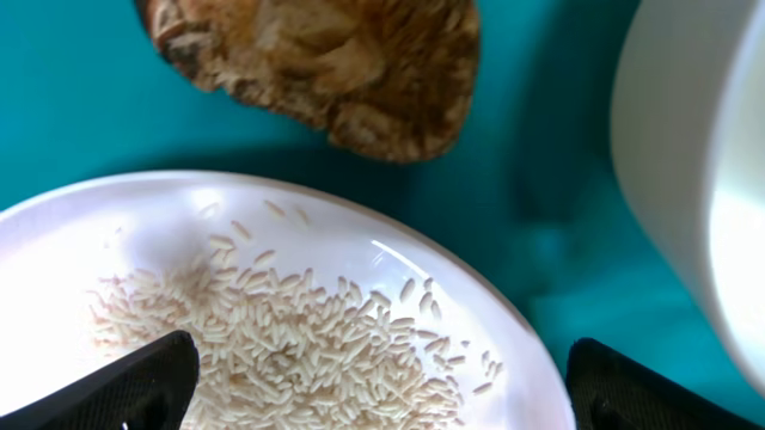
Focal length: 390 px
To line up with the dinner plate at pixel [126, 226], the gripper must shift left.
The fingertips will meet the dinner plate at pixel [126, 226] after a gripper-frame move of 6.5 cm to the left, 2.7 cm up and 1.6 cm forward.
